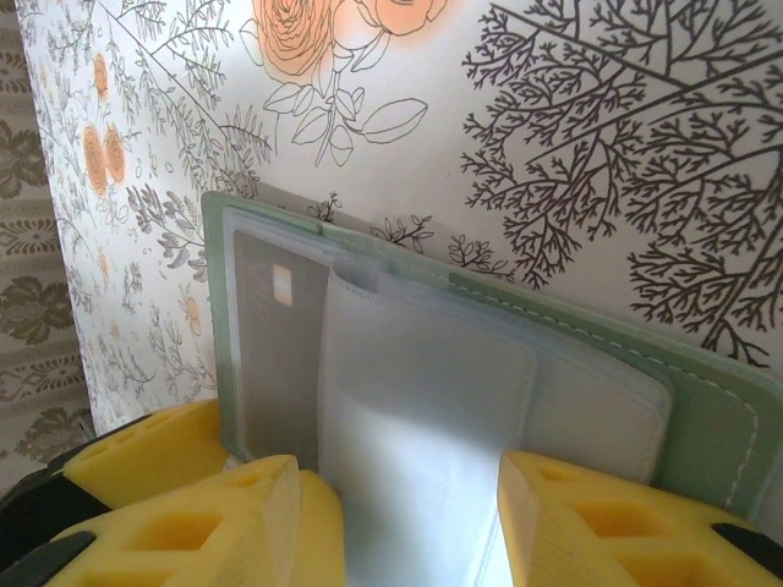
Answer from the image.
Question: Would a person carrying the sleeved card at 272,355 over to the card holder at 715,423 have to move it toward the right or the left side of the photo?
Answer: right

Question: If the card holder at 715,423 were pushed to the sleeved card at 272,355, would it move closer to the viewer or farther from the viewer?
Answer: farther

